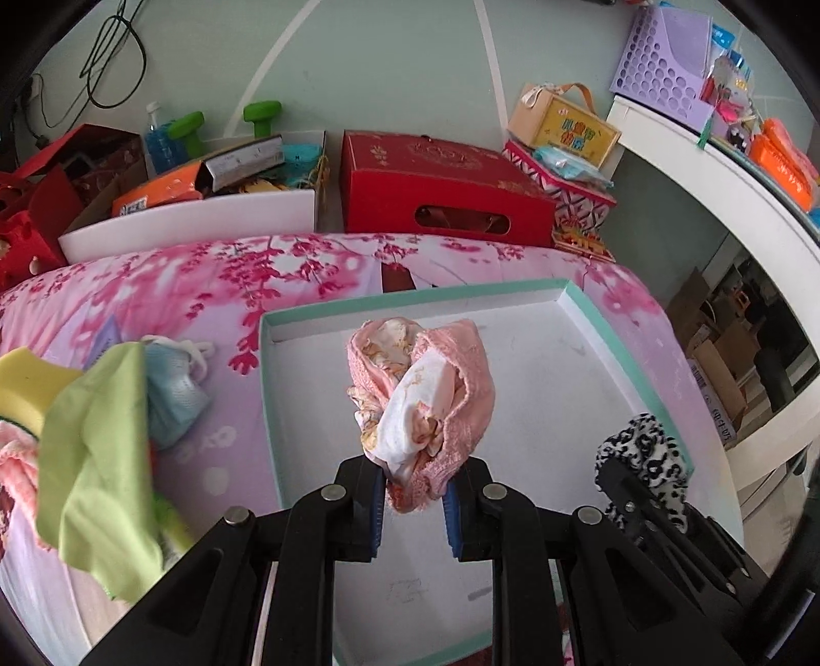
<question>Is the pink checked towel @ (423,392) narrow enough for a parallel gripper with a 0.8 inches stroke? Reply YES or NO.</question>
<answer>NO</answer>
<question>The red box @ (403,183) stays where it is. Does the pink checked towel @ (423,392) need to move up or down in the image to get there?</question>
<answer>up</answer>
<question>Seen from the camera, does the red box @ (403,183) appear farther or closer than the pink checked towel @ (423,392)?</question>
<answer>farther</answer>
